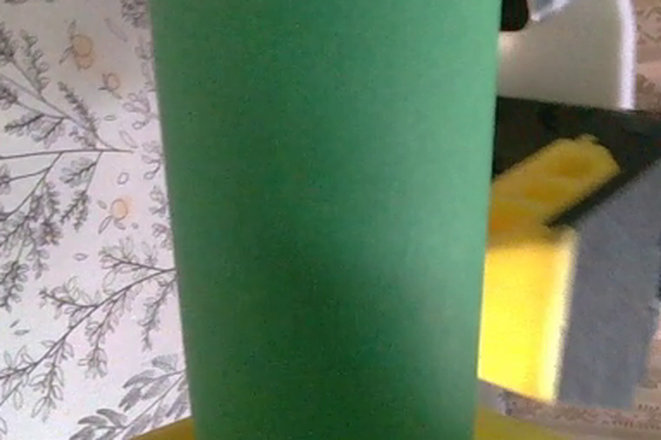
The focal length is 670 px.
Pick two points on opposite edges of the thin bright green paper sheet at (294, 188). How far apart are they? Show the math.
True size ~ 2.4 cm
Opposite edges: (168, 188), (487, 188)
Size in the image = 487 - 168 = 319 px
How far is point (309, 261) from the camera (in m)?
0.046
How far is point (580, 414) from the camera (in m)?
0.709
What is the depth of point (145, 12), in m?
0.307
